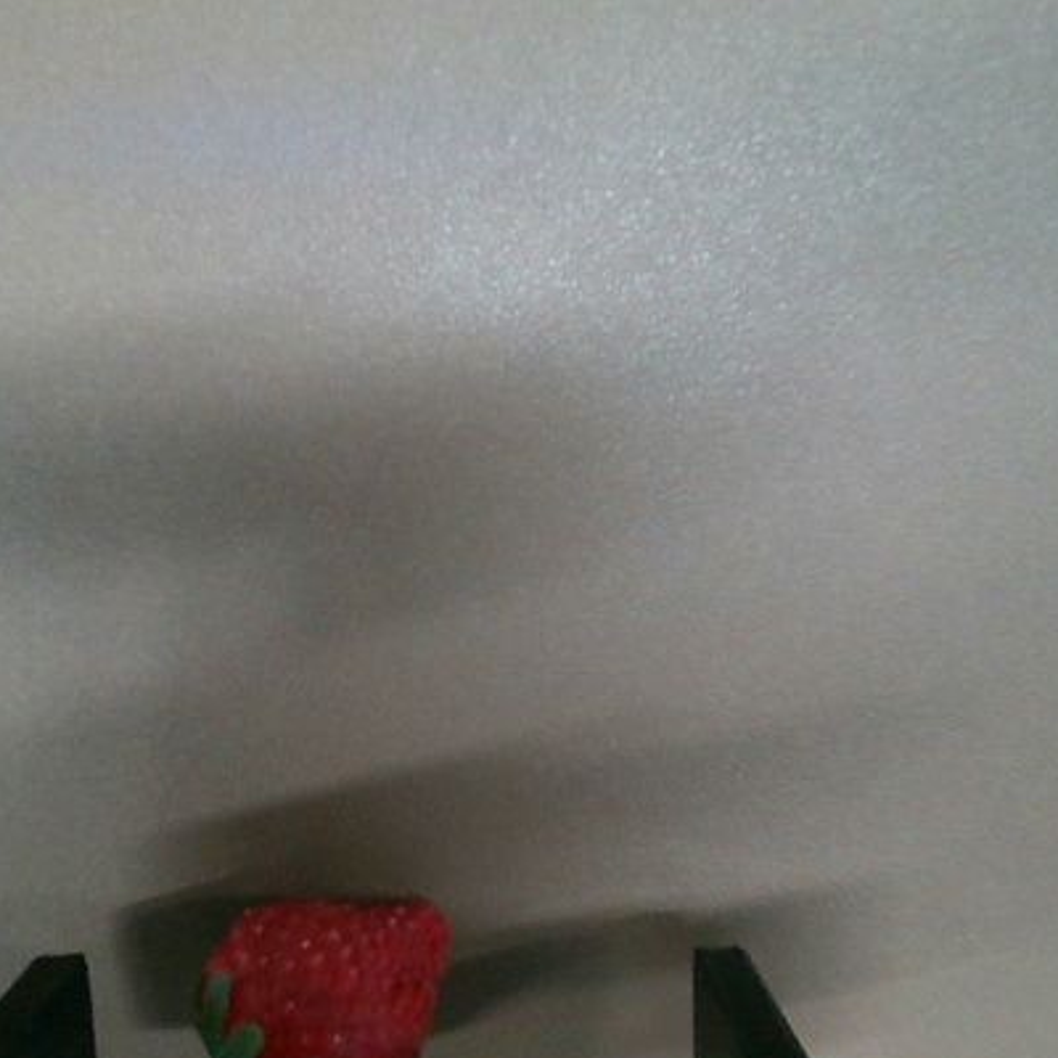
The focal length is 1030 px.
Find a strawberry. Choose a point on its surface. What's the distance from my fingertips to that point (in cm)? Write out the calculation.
Where the fingertips would meet: at (394, 966), depth ≈ 16.4 cm
Strawberry: at (316, 1001), depth ≈ 13.3 cm
Forward = object depth - fingertip depth = 13.3 - 16.4 = -3.1 cm
Right of the fingertips ≈ -0.8 cm
Down from the fingertips ≈ -0.7 cm
Total distance = sqrt(forward^2 + right^2 + down^2) = sqrt((-3.1)^2 + (-0.8)^2 + (-0.7)^2) = 3.3 cm
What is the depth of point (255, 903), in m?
0.152
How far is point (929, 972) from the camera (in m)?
0.158
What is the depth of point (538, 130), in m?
0.130
